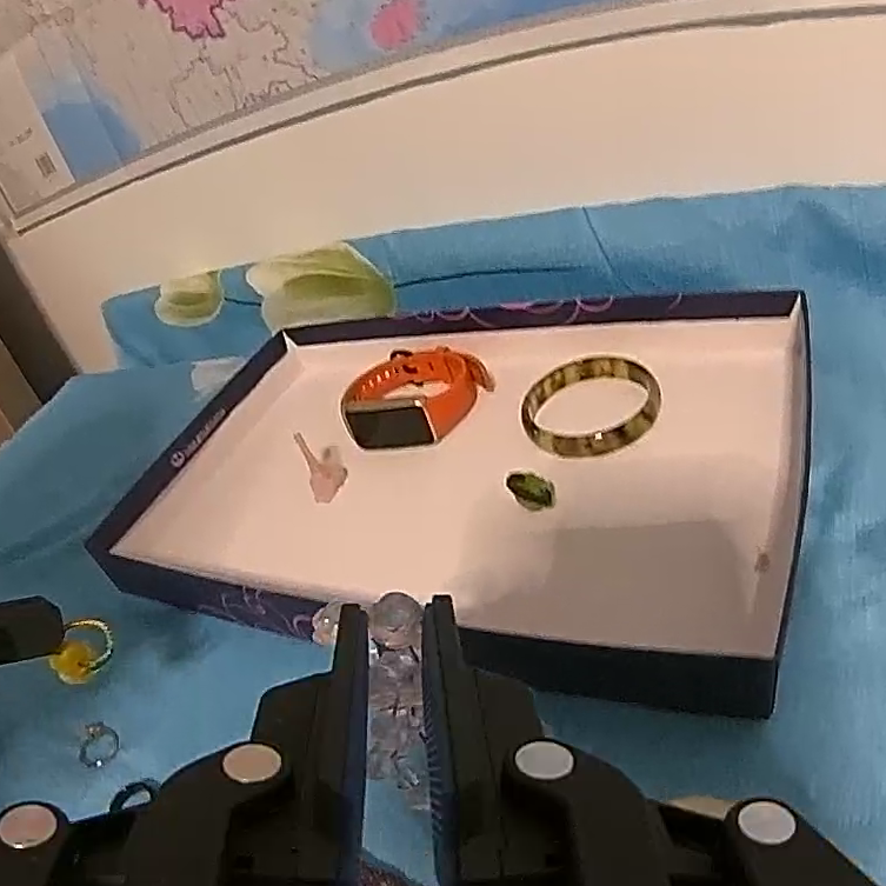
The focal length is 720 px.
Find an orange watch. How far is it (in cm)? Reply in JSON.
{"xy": [387, 415], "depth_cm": 33.0}
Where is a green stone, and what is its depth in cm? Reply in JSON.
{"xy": [532, 490], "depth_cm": 27.1}
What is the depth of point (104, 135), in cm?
52.3
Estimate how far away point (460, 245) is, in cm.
42.6
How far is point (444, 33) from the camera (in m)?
0.355
